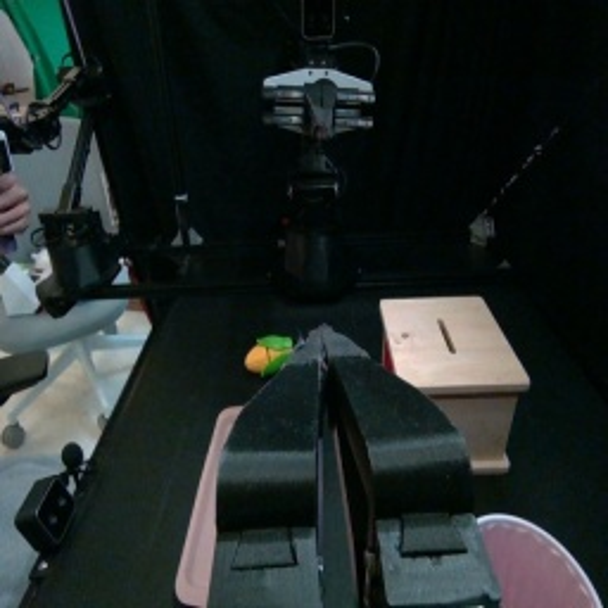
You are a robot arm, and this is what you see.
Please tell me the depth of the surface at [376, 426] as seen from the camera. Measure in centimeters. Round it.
around 8 centimeters

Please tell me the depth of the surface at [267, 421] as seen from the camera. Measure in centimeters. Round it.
around 8 centimeters

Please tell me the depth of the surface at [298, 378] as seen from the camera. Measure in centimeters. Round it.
around 10 centimeters

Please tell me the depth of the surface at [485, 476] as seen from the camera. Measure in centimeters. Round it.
around 46 centimeters

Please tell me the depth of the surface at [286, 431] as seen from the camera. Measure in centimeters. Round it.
around 8 centimeters

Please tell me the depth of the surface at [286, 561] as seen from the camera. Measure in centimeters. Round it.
around 7 centimeters

